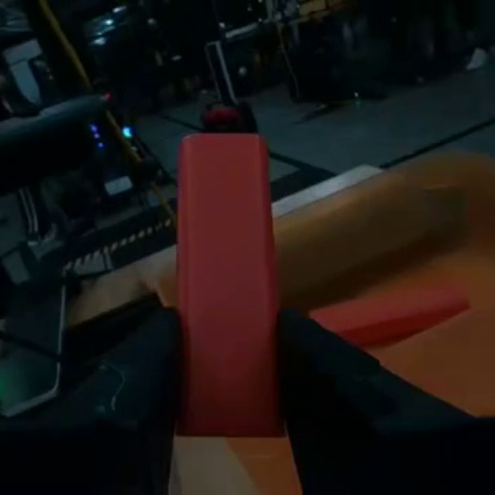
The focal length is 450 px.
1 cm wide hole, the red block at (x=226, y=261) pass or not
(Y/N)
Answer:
N
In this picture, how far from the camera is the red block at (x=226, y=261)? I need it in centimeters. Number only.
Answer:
9.9
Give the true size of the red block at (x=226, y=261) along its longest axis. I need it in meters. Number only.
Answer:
0.070
